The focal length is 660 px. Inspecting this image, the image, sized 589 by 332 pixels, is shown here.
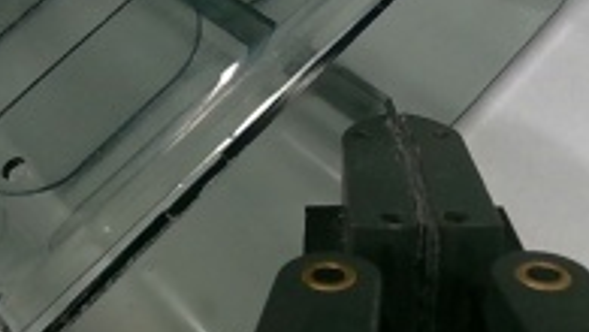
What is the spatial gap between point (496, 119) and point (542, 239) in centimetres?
2.6

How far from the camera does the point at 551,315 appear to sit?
60 millimetres

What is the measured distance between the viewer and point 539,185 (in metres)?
0.115

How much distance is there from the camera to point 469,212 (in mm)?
76

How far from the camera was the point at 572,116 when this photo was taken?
0.119 meters

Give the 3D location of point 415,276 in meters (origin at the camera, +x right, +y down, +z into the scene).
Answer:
(0.014, 0.012, 0.075)

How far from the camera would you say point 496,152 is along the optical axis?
4.77 inches

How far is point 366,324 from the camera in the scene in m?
0.062

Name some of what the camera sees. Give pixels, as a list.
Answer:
- box (119,22)

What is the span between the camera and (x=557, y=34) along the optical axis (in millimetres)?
129

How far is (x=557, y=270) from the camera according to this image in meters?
0.068

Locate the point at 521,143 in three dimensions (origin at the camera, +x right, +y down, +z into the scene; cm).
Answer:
(4.2, -0.4, 12.0)
